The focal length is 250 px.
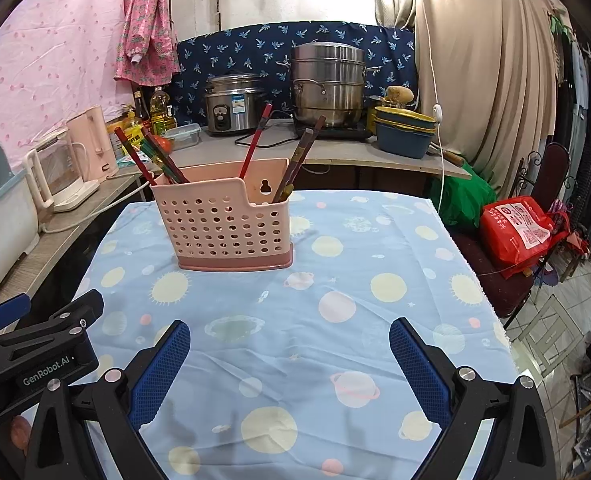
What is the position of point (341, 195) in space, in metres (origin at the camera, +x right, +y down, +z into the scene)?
(0.102, -0.099, 0.543)

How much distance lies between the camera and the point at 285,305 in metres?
0.306

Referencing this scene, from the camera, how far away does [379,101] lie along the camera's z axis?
867 millimetres

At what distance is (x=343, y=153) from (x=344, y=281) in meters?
0.513

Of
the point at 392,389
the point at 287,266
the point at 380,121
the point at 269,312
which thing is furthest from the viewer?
the point at 380,121

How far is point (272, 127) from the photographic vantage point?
1.032m

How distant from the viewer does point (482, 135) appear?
89.9 centimetres

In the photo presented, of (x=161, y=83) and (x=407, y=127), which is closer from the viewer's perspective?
(x=407, y=127)

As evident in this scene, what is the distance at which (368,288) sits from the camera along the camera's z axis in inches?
12.77

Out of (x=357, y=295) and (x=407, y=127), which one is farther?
(x=407, y=127)

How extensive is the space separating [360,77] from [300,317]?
83.0 centimetres

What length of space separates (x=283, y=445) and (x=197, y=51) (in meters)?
1.415

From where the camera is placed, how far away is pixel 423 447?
0.494ft

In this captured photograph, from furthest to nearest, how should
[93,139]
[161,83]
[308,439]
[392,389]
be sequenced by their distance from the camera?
[161,83], [93,139], [392,389], [308,439]

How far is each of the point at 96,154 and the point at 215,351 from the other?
0.702m

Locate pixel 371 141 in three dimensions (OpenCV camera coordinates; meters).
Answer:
(0.289, -0.373, 0.855)

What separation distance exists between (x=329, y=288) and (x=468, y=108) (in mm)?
1162

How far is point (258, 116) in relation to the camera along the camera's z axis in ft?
3.053

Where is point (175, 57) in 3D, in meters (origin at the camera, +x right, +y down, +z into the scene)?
(-0.576, -0.911, 0.865)

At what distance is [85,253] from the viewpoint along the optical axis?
51.5cm

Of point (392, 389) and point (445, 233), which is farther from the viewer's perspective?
point (445, 233)

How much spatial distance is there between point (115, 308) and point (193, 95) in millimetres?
1179

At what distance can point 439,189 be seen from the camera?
81.1 cm
